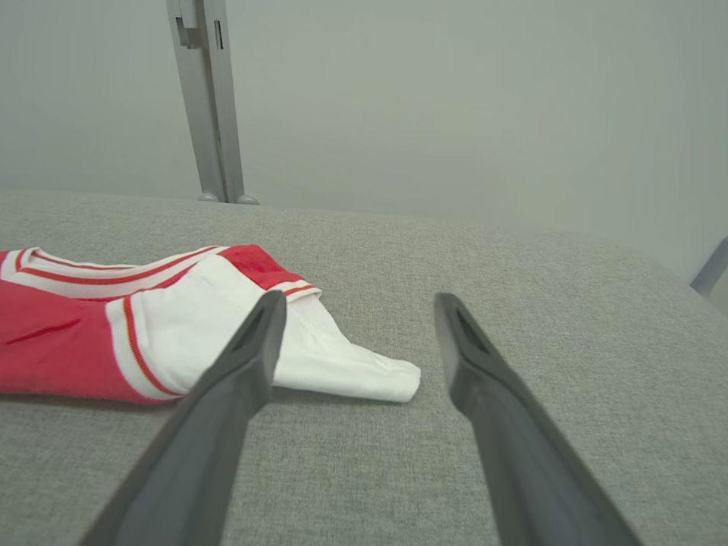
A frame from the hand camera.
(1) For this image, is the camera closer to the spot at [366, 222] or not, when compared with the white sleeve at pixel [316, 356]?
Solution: no
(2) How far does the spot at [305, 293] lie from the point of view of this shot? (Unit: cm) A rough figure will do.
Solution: 23 cm
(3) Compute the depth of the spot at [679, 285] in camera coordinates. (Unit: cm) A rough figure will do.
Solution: 33 cm
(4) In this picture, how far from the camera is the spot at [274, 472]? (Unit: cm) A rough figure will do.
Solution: 16 cm
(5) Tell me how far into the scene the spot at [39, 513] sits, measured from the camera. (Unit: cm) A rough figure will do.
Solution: 13 cm
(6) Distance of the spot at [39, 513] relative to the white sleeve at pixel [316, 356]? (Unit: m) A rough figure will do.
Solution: 0.12 m
